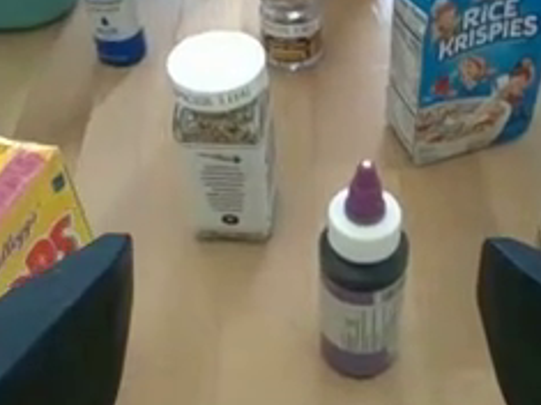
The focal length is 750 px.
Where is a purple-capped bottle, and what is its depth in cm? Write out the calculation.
Position in the image: (362, 242)
Endpoints: (321, 269), (404, 269)
Apparent span = 404 - 321 = 83 px
Real span ≈ 3.2 cm
Distance from the camera = focal length * real span / apparent span = 750 * 3.2 / 83 = 28.9 cm
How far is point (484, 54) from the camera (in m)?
0.383
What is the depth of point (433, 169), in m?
0.426
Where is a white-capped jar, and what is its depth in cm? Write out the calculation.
Position in the image: (215, 60)
Endpoints: (176, 141), (272, 131)
Apparent span = sqrt((272 - 176)^2 + (141 - 131)^2) = 97 px
Real span ≈ 4.5 cm
Distance from the camera = focal length * real span / apparent span = 750 * 4.5 / 97 = 34.8 cm
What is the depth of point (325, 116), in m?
0.466
